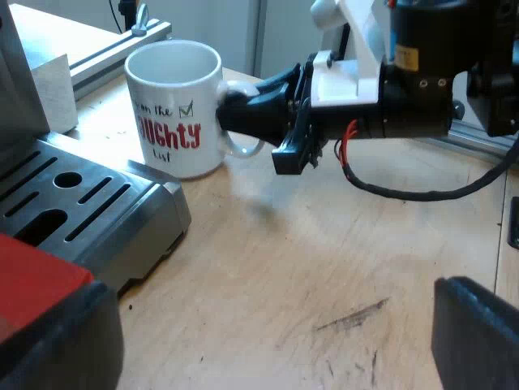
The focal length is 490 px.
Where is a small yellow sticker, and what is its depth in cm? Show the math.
Location: (407, 57)
Endpoints: (395, 56), (417, 60)
Size in the image = √((417 - 395)² + (60 - 56)²) = 22 px
True size ≈ 1.5 cm
Distance from the camera = focal length × true size / size in the image = 490 × 1.5 / 22 = 33.4 cm
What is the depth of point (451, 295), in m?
0.107
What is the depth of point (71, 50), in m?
0.639
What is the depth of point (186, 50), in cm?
45.1
